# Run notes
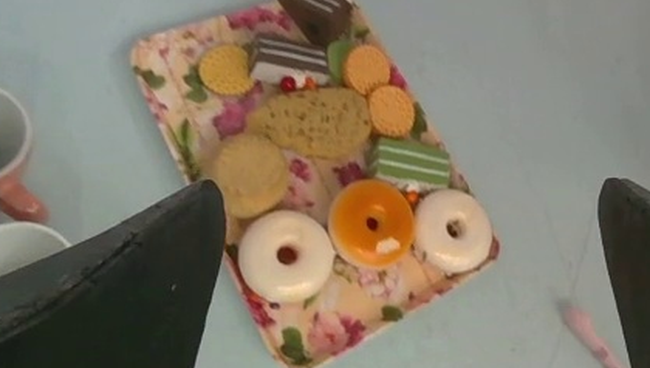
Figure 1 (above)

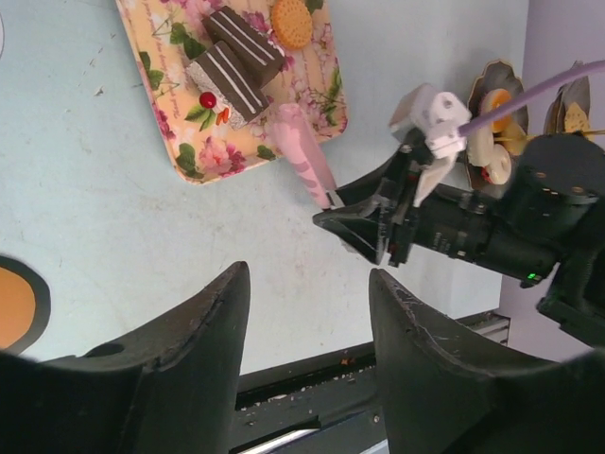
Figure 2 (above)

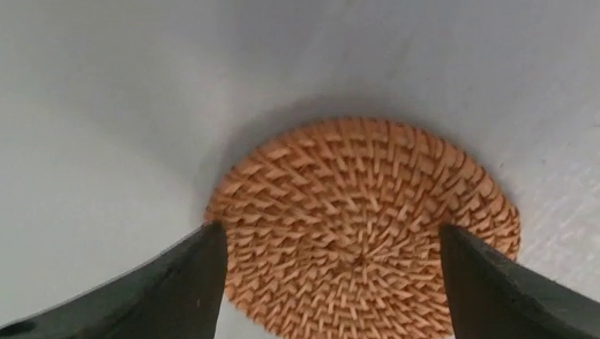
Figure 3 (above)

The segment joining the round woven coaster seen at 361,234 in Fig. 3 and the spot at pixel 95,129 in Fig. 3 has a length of 3.4 inches.
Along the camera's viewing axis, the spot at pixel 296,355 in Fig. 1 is 20.0 inches out.
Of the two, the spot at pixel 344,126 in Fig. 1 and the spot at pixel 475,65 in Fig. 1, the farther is the spot at pixel 475,65 in Fig. 1.
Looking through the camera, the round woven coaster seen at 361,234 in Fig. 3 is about 6.0 inches away.
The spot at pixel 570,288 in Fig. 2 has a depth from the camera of 10.9 inches.
